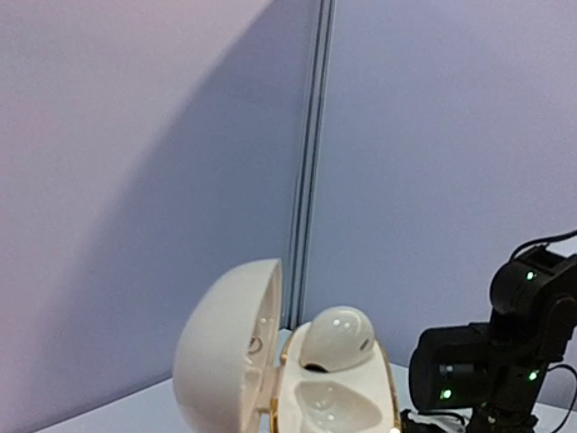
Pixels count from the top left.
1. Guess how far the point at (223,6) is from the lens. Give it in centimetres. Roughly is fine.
The point at (223,6) is at a depth of 66 cm.
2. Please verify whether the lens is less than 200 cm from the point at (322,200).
yes
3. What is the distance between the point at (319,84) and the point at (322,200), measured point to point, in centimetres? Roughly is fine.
A string stretched from the point at (319,84) to the point at (322,200) would measure 26 cm.
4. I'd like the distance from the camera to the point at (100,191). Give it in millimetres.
The distance between the lens and the point at (100,191) is 537 mm.
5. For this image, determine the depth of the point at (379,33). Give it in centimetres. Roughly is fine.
The point at (379,33) lies at roughly 84 cm from the camera.
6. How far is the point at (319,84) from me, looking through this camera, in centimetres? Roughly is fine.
In this image, the depth of the point at (319,84) is roughly 92 cm.
